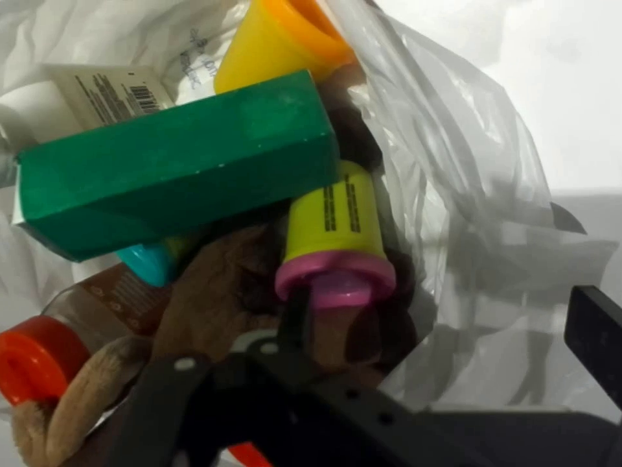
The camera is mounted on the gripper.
Q1. With the gripper opened to 3 cm, will the green block at pixel (x=182, y=165) fit between the fingers?
1. Yes 2. No
A1. 2. No

Q2. Between the white-capped bottle at pixel (x=84, y=96) and the green block at pixel (x=182, y=165), which is at greater depth?
1. the white-capped bottle 2. the green block
A2. 1. the white-capped bottle

Q3. Tell me the distance between the camera and the red-capped bottle at pixel (x=37, y=360).
1. 11.5 cm 2. 32.2 cm 3. 19.2 cm
A3. 3. 19.2 cm

